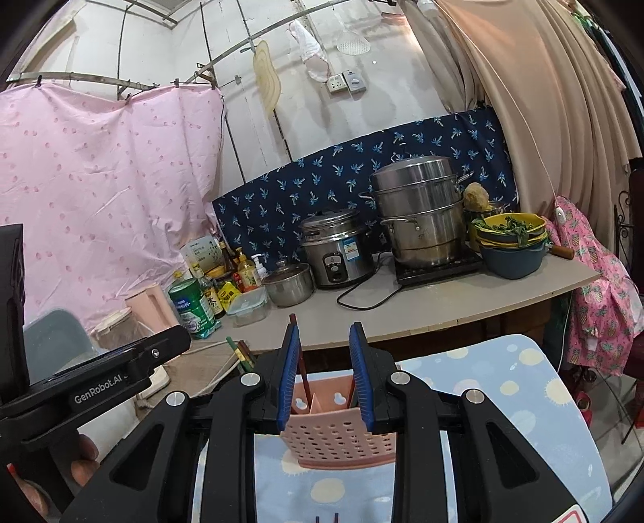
1. How far would I have to move to get from the spot at <331, 361> to the spot at <516, 132> in a straight line, in cm?
107.6
2. Is it the spot at <417, 291> or the spot at <327, 345> that's closer to the camera?
spot at <327, 345>
3. If I'm looking through this camera, how far away is the spot at <384, 321>, in cm?
60.7
4. Work out how far the spot at <327, 345> is from the spot at <384, 321>. Answer in cm.
15.4
5. Estimate how far from the lens the spot at <286, 183> is. Answer in cm.
107.6
6. How far apart are the spot at <286, 183> and the spot at <342, 390> in real space, point to point, in cm?
96.6
7. From this vantage point, how far off is the spot at <516, 132>, in cm?
64.3
8. Figure out whether the spot at <342, 390> or the spot at <331, 361> is nearer the camera.
spot at <342, 390>
